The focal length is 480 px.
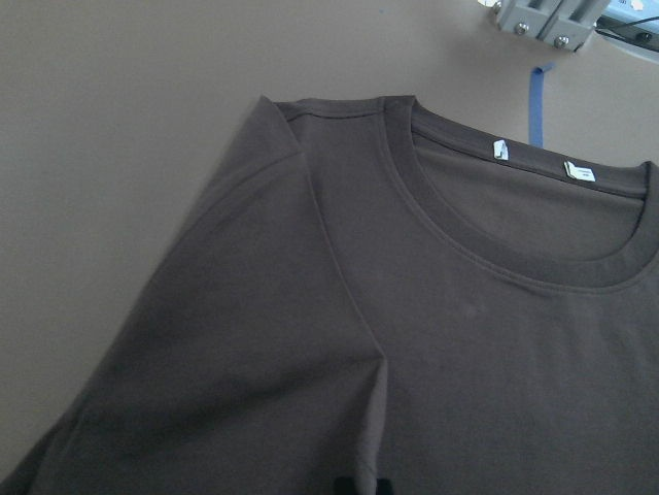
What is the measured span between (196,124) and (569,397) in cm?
24.7

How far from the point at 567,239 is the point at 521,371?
0.094 metres

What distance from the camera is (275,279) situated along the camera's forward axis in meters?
0.239

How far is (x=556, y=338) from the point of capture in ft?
0.828

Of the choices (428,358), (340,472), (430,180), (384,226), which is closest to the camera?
(340,472)

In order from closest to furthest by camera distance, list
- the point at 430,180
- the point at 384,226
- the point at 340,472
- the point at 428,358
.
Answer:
1. the point at 340,472
2. the point at 428,358
3. the point at 384,226
4. the point at 430,180

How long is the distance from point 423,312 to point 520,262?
0.070m

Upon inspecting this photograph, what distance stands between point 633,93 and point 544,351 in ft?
0.784

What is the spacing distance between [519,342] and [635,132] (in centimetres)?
20.4

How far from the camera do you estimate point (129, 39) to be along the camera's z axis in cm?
29.6

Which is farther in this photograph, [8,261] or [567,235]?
[567,235]

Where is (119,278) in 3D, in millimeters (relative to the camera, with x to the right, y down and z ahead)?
(-99, 13, 226)

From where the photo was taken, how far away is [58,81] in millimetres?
272

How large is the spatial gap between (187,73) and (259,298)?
153 millimetres

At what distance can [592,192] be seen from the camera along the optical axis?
30.6 cm

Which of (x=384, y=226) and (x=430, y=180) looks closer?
(x=384, y=226)

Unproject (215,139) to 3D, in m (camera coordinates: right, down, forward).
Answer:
(-0.065, -0.063, 0.273)

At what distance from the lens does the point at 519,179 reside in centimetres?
29.9

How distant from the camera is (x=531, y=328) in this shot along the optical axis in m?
0.252

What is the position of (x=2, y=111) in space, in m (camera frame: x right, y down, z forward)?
(-0.176, -0.074, 0.256)

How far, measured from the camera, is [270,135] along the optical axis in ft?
0.921

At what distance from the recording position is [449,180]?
0.290 meters

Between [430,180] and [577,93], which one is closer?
[430,180]
